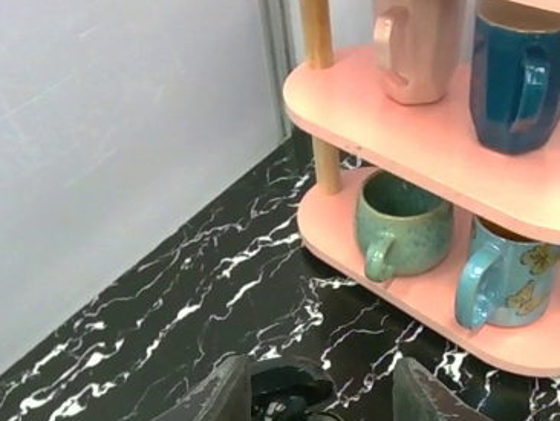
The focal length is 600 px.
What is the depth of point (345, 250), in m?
0.679
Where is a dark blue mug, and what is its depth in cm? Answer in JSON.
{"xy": [527, 46], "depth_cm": 41.2}
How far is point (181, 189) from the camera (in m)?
0.807
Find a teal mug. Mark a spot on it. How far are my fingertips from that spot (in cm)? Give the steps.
Where the fingertips would meet: at (317, 372), depth ≈ 14.9 cm
Teal mug: at (404, 225), depth ≈ 57.9 cm
Forward = object depth - fingertip depth = 57.9 - 14.9 = 43.0 cm
Right of the fingertips ≈ 7.9 cm
Down from the fingertips ≈ -8.5 cm
Total distance = sqrt(forward^2 + right^2 + down^2) = sqrt(43.0^2 + 7.9^2 + (-8.5)^2) = 44.5 cm
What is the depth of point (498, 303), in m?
0.556
